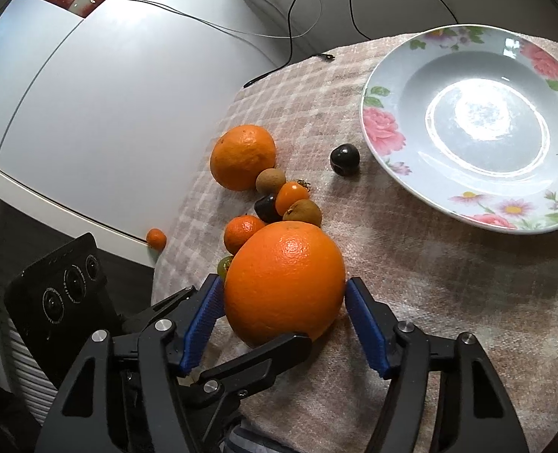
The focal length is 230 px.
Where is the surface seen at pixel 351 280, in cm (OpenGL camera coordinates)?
(3.5, -2.7, -10.8)

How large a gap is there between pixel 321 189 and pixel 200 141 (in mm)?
327

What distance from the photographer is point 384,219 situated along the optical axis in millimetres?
136

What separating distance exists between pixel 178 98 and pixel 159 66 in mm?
81

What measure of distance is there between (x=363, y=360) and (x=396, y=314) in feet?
0.106

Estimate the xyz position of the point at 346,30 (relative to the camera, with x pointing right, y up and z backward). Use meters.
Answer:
(0.159, 0.466, -0.389)

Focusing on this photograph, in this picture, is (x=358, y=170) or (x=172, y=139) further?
(x=172, y=139)

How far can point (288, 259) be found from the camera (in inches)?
4.05

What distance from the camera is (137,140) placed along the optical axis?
0.333 m

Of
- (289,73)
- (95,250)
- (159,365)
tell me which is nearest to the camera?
(159,365)

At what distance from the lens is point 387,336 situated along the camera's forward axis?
6.9 cm

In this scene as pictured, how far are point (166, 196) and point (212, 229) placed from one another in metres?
0.189

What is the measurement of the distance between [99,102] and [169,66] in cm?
15.1

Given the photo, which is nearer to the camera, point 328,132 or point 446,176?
point 446,176

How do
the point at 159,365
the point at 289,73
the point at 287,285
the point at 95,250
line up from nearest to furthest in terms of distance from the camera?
the point at 159,365 → the point at 287,285 → the point at 95,250 → the point at 289,73

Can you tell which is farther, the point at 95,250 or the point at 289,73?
the point at 289,73

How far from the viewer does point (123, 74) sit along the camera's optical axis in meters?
0.275

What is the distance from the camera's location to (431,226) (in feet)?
0.368

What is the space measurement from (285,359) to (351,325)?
0.049 metres

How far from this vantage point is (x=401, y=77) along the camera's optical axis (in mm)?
132

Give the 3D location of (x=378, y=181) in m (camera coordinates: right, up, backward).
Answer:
(0.069, 0.031, -0.148)

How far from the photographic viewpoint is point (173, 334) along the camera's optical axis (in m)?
0.071

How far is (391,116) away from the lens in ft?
0.426
